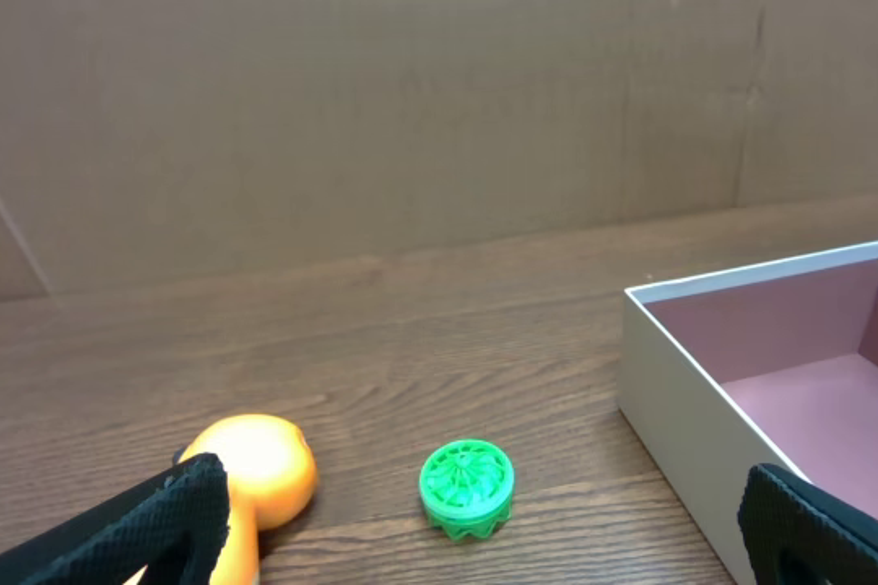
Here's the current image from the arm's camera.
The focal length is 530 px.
The width across the green cap located at (465, 472) works out to 4.8cm.
Seen from the camera, the green cap located at (465, 472) lies at a depth of 28.4cm.
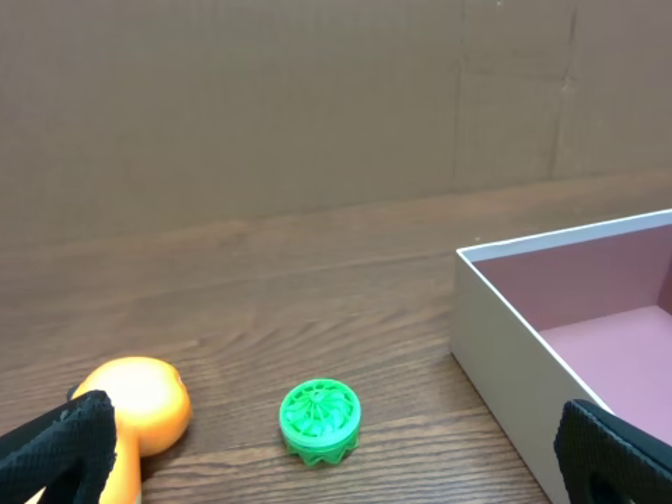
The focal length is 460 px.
The width across the green round cap located at (319, 415) works out to 4.9cm.
Seen from the camera, the box located at (619, 314) lies at a depth of 37.3cm.
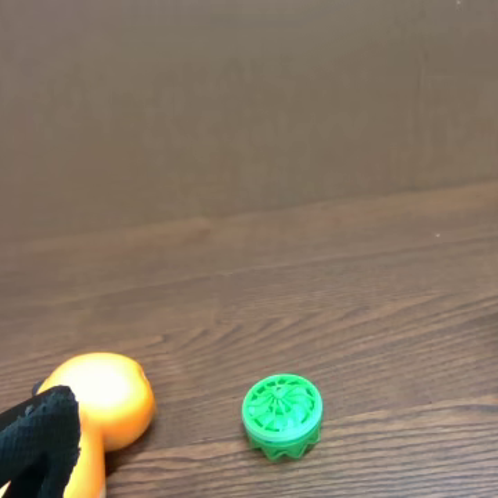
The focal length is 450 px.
Seen from the camera, the orange toy located at (103, 375) lies at a depth of 27.2cm.
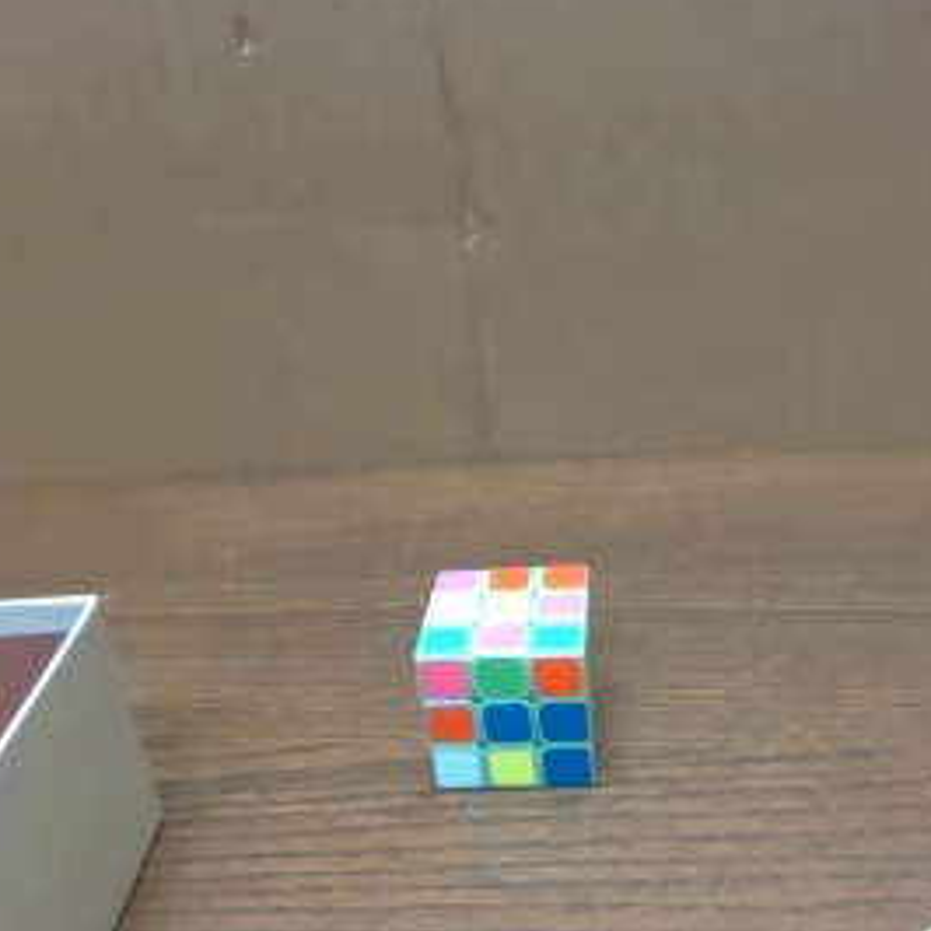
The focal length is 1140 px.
Seen from the camera, the colour cube located at (502, 656) lies at a depth of 36.7cm.
